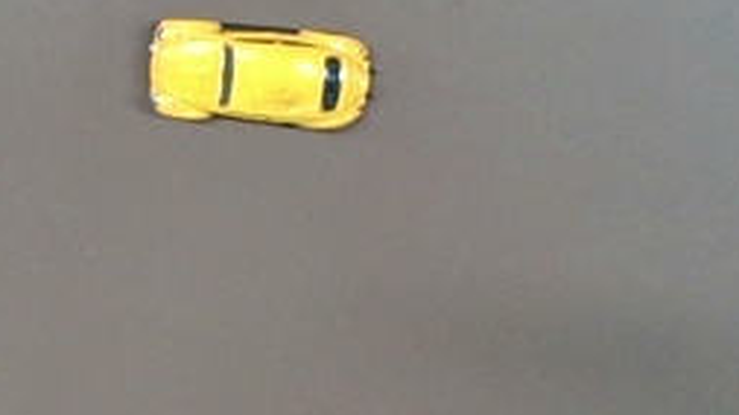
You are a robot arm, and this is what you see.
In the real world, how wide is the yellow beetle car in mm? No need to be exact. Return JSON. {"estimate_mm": 44}
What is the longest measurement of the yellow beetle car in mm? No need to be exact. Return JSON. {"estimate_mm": 105}
